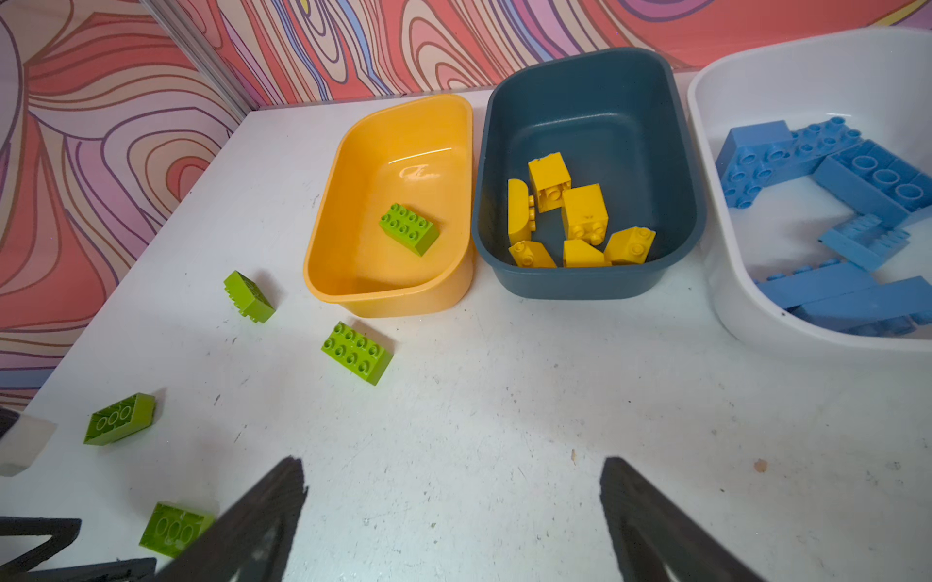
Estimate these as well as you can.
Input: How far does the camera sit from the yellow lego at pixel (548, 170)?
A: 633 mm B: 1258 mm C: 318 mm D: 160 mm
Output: C
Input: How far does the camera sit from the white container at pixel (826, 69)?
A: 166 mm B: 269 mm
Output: B
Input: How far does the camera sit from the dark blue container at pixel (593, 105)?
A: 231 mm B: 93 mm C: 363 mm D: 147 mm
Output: C
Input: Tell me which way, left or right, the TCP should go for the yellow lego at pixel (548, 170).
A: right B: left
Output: A
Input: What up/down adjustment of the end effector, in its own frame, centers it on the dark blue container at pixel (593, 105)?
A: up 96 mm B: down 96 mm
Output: A
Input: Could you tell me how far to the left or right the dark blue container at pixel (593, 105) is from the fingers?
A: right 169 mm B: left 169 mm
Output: A
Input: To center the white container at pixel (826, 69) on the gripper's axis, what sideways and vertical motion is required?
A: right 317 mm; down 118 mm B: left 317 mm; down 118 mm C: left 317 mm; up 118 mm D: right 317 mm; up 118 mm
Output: D
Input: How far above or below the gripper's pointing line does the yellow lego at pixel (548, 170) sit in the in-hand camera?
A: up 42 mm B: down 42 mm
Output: A
